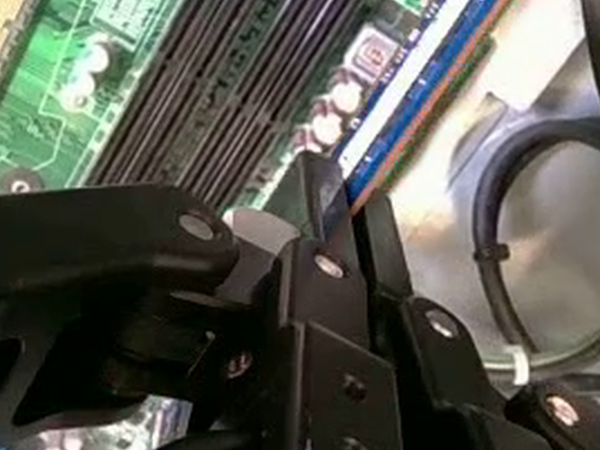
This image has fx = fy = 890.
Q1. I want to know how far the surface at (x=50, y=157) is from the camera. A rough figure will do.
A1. 23 centimeters

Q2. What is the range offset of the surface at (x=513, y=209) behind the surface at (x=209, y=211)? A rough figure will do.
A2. 13 centimeters

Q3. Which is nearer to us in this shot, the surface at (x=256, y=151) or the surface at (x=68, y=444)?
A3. the surface at (x=256, y=151)

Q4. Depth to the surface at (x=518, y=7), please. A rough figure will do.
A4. 22 centimeters

